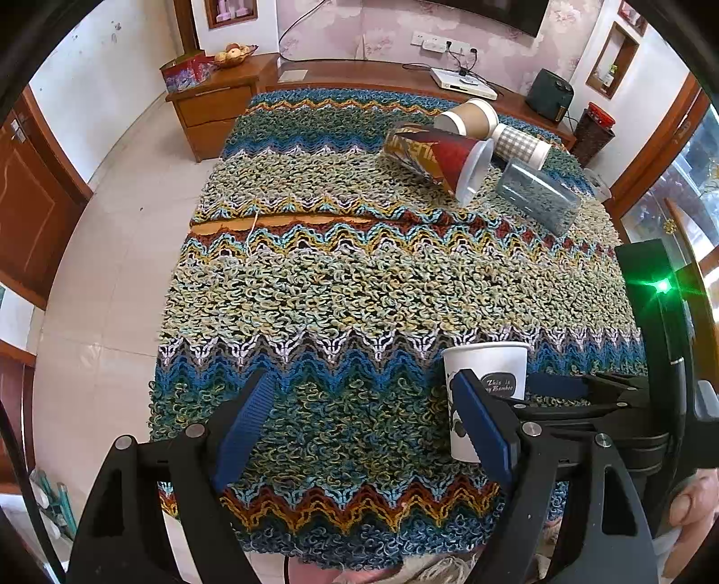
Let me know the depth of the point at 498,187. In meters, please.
0.296 meters

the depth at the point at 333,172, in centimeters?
30.8 centimeters

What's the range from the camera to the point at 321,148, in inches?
13.0 inches

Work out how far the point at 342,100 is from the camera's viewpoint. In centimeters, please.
39.2 centimeters

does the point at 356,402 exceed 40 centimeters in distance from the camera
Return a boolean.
false

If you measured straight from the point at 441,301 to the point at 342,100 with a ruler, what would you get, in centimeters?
39.3 centimeters

